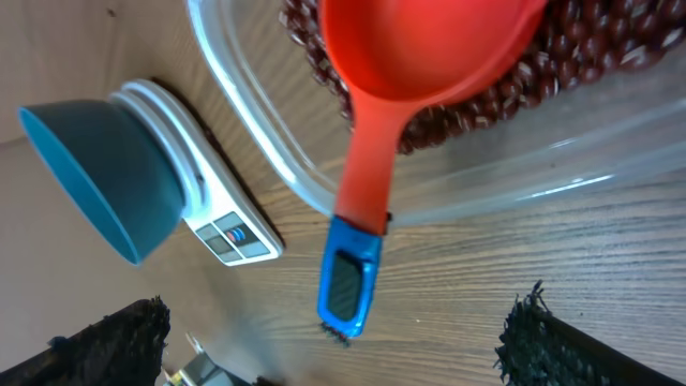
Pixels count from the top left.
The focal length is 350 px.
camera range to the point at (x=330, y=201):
13.7 centimetres
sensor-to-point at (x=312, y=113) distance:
22.5 centimetres
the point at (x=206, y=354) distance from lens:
108.6 centimetres
